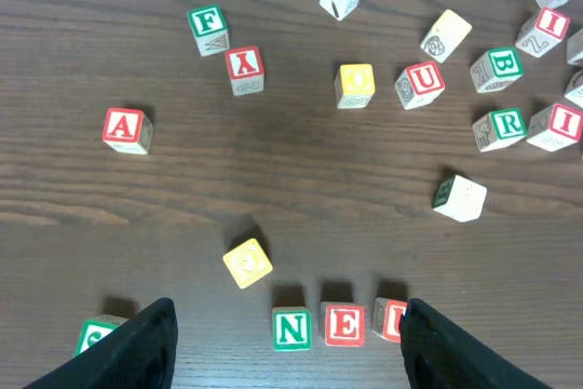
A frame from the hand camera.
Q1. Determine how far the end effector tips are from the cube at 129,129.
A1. roughly 10 inches

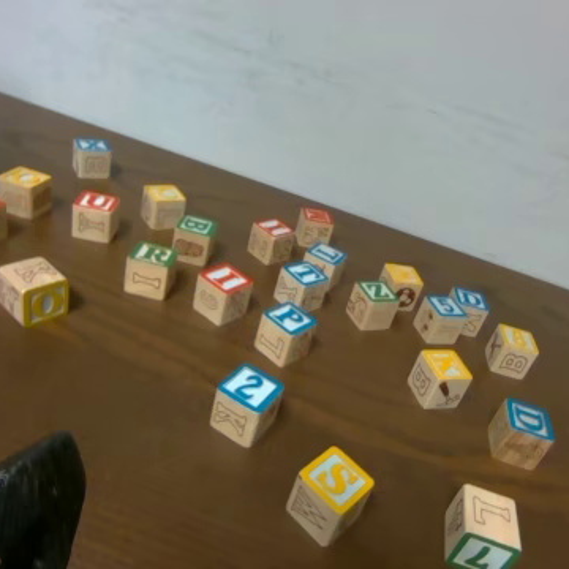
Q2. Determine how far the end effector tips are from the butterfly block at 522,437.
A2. roughly 11 inches

